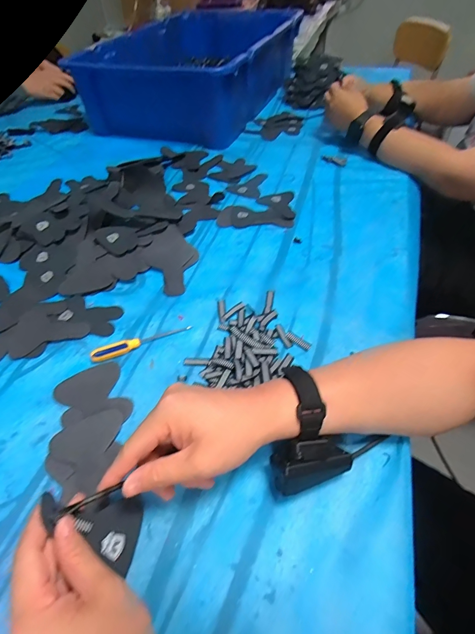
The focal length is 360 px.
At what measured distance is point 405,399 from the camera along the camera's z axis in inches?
13.43

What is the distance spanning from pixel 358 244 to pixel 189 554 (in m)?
0.47

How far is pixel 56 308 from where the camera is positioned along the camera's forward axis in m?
0.50

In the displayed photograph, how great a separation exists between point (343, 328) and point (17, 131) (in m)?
1.05

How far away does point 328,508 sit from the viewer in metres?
0.33

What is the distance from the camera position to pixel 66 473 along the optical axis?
356 millimetres

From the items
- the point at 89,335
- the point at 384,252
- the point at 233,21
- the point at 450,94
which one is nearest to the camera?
the point at 89,335

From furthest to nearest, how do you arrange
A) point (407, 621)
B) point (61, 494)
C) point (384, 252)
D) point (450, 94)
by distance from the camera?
point (450, 94), point (384, 252), point (61, 494), point (407, 621)

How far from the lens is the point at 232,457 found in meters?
0.29

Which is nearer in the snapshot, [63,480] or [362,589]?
[362,589]

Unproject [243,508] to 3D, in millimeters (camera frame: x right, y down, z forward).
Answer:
(6, 173, 326)

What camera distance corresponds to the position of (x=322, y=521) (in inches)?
12.47

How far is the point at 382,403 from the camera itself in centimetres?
33.9

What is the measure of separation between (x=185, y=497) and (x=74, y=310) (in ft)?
0.98

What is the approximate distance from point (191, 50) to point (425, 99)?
2.766 ft

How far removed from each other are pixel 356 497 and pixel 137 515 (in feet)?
0.66

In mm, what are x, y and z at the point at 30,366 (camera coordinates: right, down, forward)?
(-255, 60, 444)

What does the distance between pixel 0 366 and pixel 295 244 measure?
44.2 cm

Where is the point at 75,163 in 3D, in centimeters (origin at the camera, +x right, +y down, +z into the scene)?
(-37.4, -35.3, 82.0)

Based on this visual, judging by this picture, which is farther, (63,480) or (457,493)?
(457,493)

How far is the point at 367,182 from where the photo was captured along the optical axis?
66.7 cm

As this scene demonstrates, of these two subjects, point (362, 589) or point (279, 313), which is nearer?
point (362, 589)

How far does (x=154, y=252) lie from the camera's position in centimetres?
56.1
